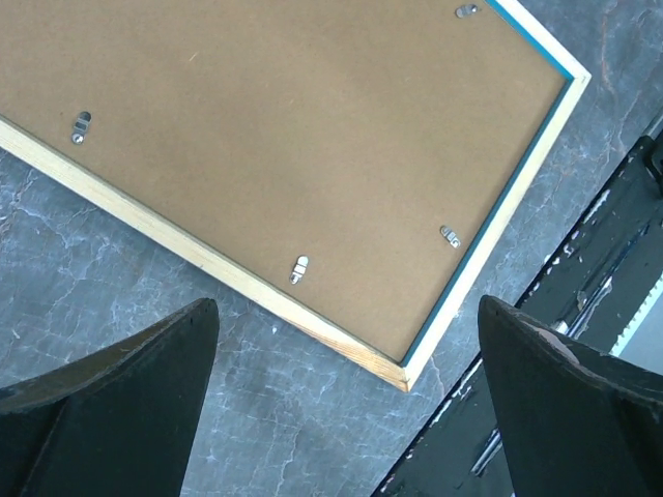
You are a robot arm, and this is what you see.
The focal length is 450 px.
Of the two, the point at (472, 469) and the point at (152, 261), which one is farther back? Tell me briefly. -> It would be the point at (472, 469).
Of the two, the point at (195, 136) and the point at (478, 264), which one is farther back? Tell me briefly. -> It would be the point at (478, 264).
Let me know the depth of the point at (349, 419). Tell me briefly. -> The depth is 37.5 cm.
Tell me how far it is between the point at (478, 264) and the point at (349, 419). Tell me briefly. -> The distance is about 17.1 cm.
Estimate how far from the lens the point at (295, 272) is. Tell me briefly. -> Depth: 35.0 cm.
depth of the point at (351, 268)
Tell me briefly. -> Maybe 36.1 cm.
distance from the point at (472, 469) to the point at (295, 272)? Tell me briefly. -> Roughly 24.8 cm.
